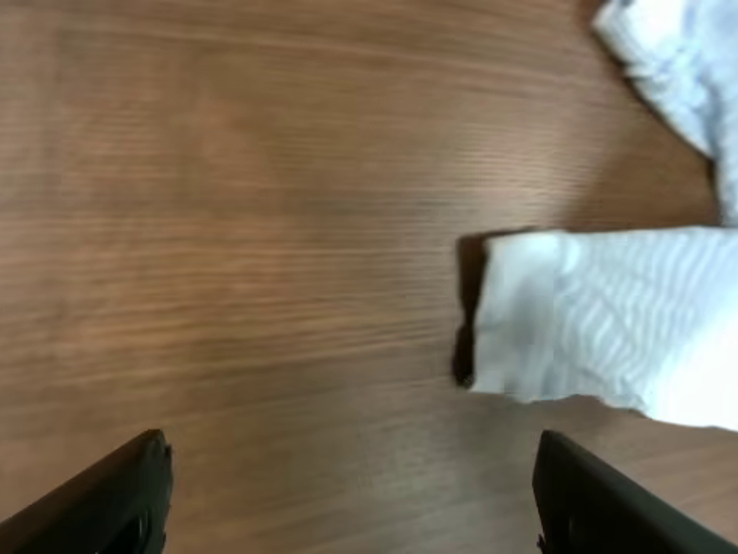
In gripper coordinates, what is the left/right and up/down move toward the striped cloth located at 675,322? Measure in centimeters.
16.9 centimeters to the right / 6.4 centimeters down

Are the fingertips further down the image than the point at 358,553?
no

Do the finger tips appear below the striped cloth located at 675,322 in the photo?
yes

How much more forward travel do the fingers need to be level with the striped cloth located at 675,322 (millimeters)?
156 millimeters

